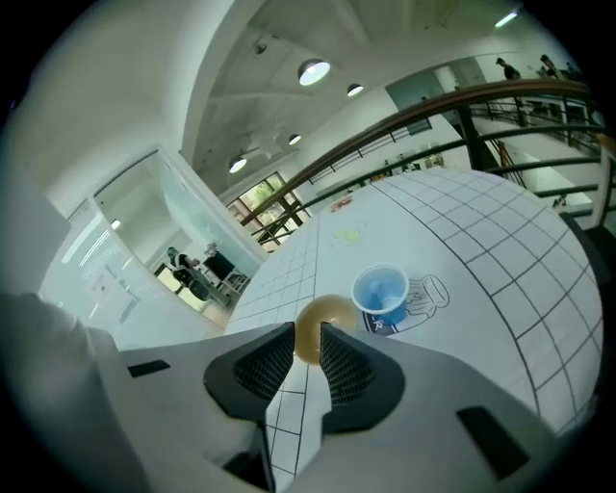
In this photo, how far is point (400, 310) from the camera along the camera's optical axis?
165 millimetres

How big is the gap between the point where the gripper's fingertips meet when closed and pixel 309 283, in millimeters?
309

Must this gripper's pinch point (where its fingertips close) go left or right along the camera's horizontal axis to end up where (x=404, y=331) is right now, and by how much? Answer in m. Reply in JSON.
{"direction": "right", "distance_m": 0.152}

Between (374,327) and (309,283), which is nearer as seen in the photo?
(374,327)

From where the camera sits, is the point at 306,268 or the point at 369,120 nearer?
the point at 306,268

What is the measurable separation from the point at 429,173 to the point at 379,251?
0.400 m

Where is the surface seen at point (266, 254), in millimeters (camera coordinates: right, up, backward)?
(-556, -83, -1844)

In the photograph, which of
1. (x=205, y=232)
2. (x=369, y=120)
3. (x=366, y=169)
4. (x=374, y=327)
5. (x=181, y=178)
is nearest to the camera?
(x=374, y=327)

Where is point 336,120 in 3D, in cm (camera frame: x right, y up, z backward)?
(95.7, 441.3, -399.9)

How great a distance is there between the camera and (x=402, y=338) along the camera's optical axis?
0.171m

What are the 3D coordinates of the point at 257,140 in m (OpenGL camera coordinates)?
(-1.611, 3.409, -3.788)

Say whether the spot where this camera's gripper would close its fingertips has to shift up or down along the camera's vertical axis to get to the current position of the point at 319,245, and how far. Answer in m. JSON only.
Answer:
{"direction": "up", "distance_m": 0.065}

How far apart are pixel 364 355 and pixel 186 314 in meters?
1.731

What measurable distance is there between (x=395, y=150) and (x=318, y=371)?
5.928m

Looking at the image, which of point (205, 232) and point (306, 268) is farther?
point (205, 232)

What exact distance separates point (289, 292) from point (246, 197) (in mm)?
5294

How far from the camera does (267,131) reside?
393.0 centimetres

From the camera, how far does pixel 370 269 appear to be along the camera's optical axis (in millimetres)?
199

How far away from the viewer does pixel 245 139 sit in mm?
3597

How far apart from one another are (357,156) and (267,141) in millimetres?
3426

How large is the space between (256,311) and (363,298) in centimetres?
40.4

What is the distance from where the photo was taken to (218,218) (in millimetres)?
1487

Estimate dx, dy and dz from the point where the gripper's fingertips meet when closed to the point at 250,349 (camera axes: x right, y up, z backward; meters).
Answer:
(-0.023, 0.001, 0.043)

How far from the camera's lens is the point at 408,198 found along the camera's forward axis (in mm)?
396

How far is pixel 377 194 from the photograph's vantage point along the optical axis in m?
0.531

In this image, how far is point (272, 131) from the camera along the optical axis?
4056 mm

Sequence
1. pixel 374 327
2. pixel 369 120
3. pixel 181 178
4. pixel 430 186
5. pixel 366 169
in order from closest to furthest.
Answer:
pixel 374 327 < pixel 430 186 < pixel 181 178 < pixel 369 120 < pixel 366 169
